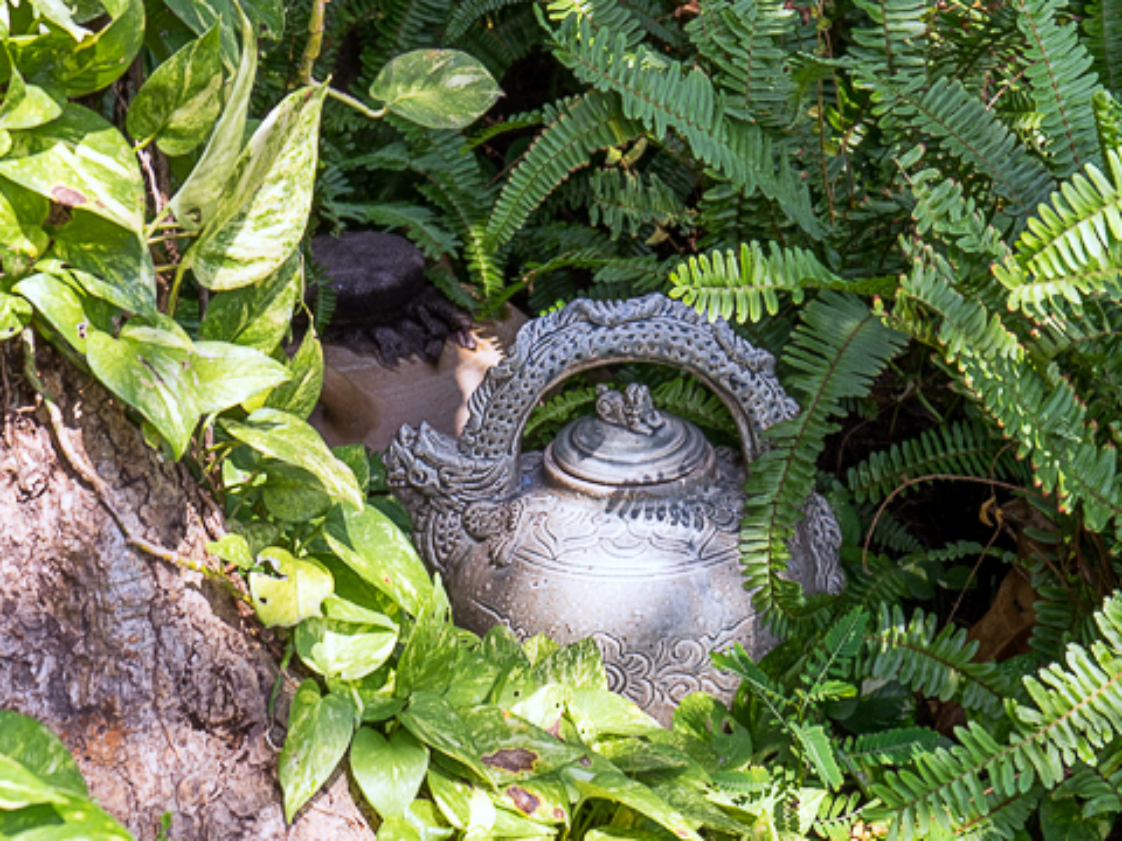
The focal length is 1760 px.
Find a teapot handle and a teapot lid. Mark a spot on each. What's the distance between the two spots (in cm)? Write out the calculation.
Teapot handle: pixel (548, 360), depth ≈ 110.6 cm
Teapot lid: pixel (629, 442), depth ≈ 114.2 cm
Gap in the image plane ≈ 7.5 cm
Depth gap = 114.2 - 110.6 = 3.6 cm
Straight-line distance = √(gap in the image plane² + depth gap²) = √(7.5² + 3.6²) = 8.3 cm
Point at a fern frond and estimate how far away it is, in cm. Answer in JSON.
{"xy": [1071, 704], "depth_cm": 97.8}
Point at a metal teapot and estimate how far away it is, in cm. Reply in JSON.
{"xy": [608, 501], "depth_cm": 112.9}
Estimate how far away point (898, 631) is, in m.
1.069
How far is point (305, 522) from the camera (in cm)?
92.9
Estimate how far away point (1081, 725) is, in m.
0.976
